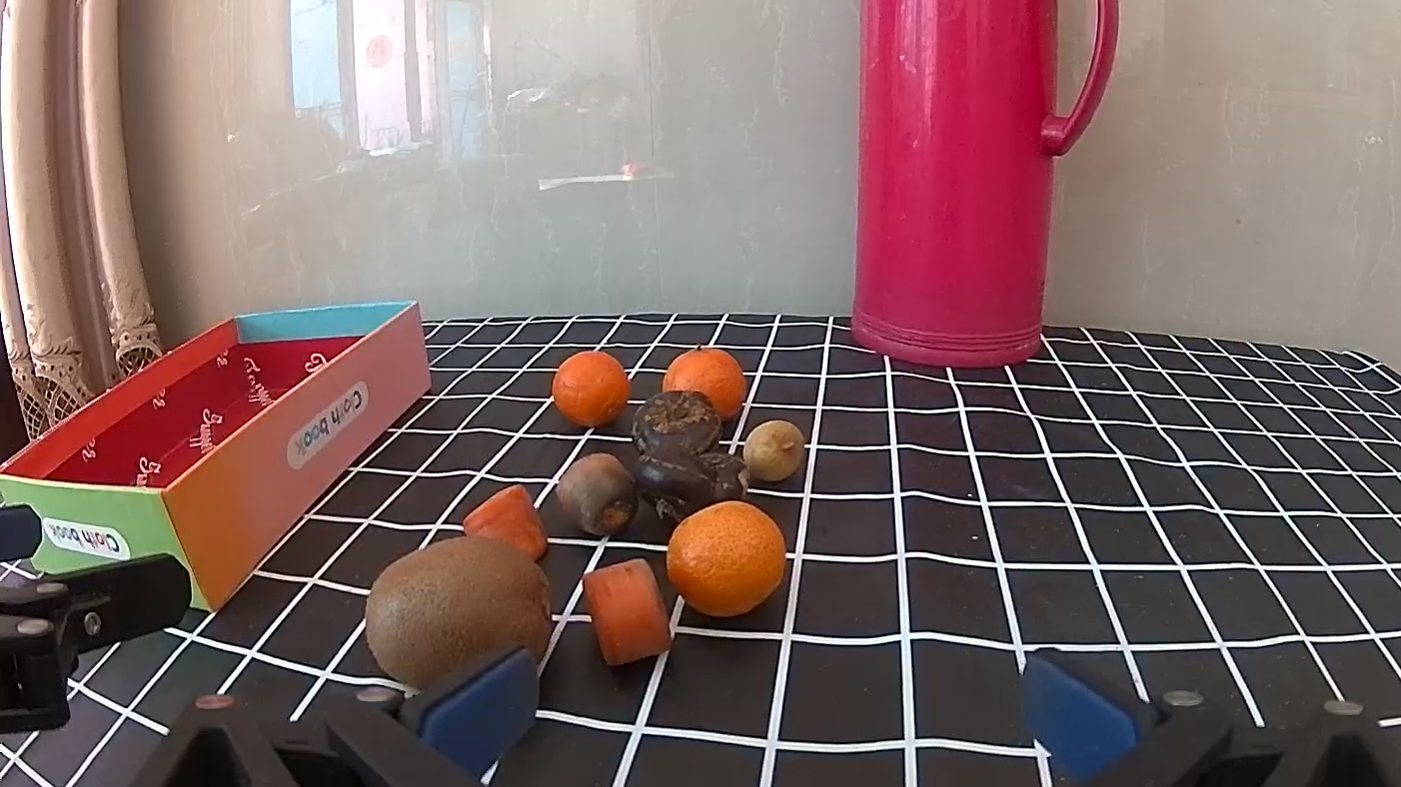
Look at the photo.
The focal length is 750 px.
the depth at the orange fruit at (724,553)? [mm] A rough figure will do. 232 millimeters
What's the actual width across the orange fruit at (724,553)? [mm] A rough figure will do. 38 millimeters
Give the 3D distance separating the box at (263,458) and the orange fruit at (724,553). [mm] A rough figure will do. 213 millimeters
